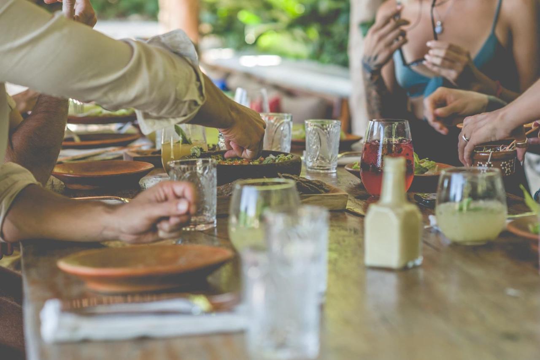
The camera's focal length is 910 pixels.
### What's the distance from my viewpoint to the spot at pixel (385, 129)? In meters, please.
Roughly 1.639m.

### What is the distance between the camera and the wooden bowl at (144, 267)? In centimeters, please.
Roughly 113.0cm.

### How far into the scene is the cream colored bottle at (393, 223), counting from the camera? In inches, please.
Roughly 45.6in.

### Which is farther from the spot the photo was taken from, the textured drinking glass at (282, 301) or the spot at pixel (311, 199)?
The spot at pixel (311, 199).

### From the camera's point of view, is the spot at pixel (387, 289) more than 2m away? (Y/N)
N.

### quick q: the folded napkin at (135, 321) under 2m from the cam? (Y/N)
Y.

